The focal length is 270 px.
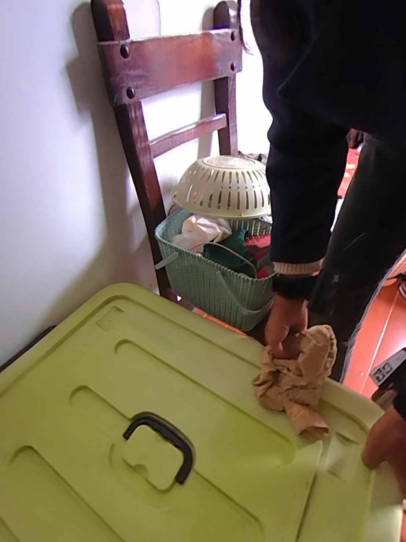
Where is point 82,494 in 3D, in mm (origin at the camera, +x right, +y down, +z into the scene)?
(-175, 326, 401)

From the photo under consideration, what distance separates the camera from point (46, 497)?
0.401 m

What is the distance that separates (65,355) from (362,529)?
538mm

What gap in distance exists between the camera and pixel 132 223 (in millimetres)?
653

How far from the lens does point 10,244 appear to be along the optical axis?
1.175 ft

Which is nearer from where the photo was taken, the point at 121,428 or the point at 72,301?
the point at 121,428

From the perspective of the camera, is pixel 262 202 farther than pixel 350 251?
Yes

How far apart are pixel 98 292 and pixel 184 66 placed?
505 millimetres

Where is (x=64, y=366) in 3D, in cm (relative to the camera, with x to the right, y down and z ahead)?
(-26.6, 18.4, 52.8)

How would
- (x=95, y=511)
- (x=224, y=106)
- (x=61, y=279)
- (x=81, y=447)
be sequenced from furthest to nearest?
(x=224, y=106) > (x=61, y=279) > (x=81, y=447) > (x=95, y=511)

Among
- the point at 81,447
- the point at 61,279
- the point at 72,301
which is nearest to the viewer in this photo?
the point at 81,447

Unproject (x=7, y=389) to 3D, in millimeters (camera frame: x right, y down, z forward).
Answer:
(-345, 210, 486)

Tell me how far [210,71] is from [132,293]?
518 mm

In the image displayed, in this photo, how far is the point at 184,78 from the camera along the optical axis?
0.542 metres

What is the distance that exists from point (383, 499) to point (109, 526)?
37.4 centimetres

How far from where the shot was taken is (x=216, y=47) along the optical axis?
570mm

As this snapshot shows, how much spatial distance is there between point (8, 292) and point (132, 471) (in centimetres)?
33.3

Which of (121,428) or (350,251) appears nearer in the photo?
(350,251)

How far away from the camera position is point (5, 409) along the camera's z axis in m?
0.469

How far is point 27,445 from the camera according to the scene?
1.447 ft

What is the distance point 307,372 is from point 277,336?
0.071 m

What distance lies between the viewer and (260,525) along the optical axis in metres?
0.372

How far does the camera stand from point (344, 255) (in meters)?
0.408
